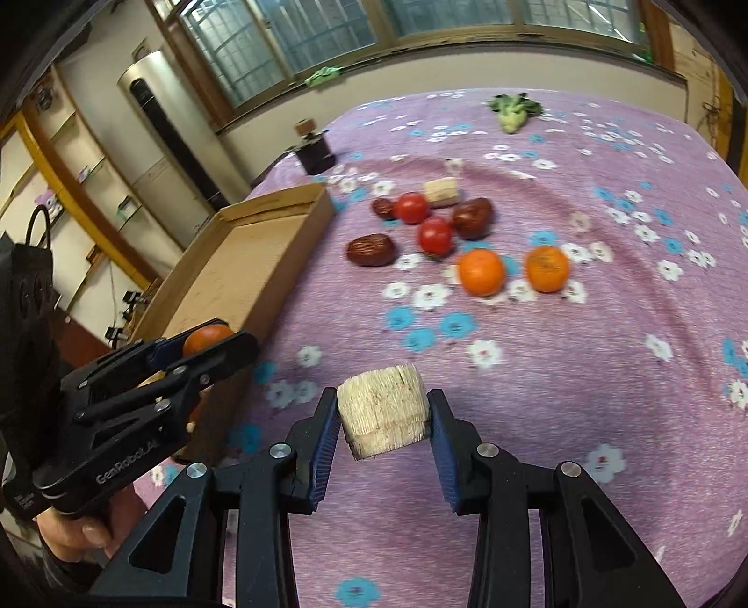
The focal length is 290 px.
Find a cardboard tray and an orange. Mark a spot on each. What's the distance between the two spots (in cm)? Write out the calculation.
Cardboard tray: at (240, 269), depth ~ 31.1 cm
Orange: at (481, 273), depth ~ 17.6 cm
Gap in the image plane ~ 23.5 cm
Depth gap = 31.1 - 17.6 = 13.5 cm
Distance = sqrt(gap in the image plane**2 + depth gap**2) = sqrt(23.5**2 + 13.5**2) = 27.1 cm
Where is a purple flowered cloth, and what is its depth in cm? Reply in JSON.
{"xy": [622, 374], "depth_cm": 12.4}
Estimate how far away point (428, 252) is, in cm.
21.5
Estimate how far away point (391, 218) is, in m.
0.27
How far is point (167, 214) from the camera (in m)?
1.54
